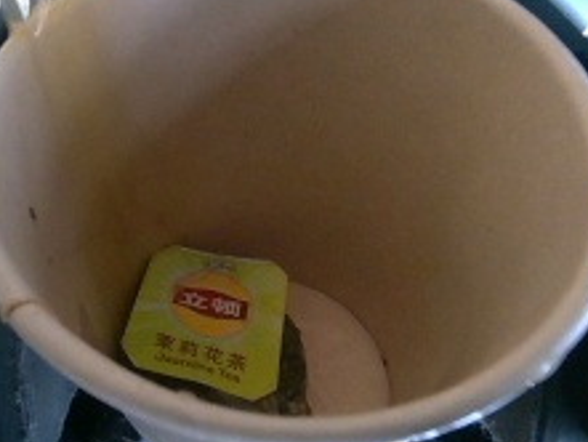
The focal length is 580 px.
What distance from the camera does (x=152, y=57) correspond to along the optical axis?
0.287 ft

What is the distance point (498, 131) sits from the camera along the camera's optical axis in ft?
0.271

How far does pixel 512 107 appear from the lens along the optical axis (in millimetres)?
80

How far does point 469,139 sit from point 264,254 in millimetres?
64

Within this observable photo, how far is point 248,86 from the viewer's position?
9.8 cm

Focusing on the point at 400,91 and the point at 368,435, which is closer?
the point at 368,435

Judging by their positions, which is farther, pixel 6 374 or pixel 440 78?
pixel 440 78

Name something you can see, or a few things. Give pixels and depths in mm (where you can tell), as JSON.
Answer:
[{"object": "cup", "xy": [389, 123], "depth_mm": 98}, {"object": "yellow tea-bag tag", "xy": [206, 323]}]

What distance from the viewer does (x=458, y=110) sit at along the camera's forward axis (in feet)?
0.289

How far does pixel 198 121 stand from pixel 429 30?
0.042 m

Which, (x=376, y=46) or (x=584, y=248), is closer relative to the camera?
(x=584, y=248)

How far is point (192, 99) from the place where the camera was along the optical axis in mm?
97

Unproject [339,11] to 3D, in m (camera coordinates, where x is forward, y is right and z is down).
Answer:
(0.089, 0.007, -0.032)

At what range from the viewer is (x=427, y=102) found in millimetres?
92

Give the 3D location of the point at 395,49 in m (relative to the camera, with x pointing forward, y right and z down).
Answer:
(0.090, 0.015, -0.026)

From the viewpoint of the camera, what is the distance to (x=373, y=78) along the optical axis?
9.5cm

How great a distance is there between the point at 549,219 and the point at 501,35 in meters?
0.025
